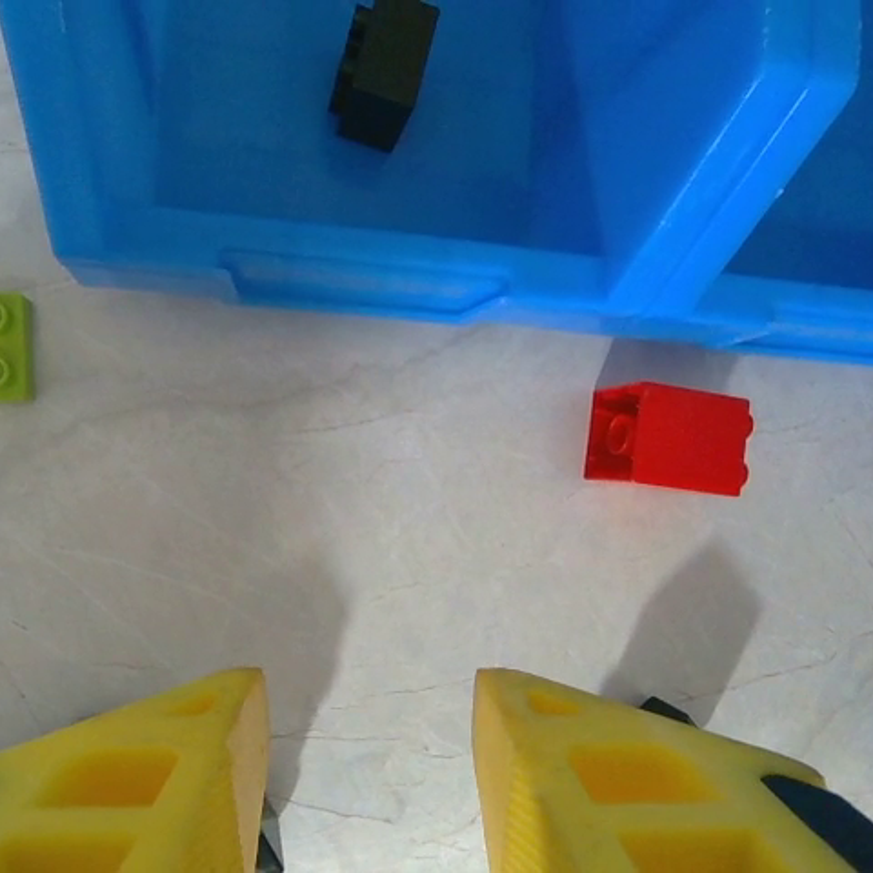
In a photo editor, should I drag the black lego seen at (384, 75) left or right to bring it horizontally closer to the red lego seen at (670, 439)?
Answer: right
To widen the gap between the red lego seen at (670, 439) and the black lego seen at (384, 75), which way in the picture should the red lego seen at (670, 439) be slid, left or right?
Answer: right
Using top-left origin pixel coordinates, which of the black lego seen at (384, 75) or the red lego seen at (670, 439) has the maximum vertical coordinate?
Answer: the red lego
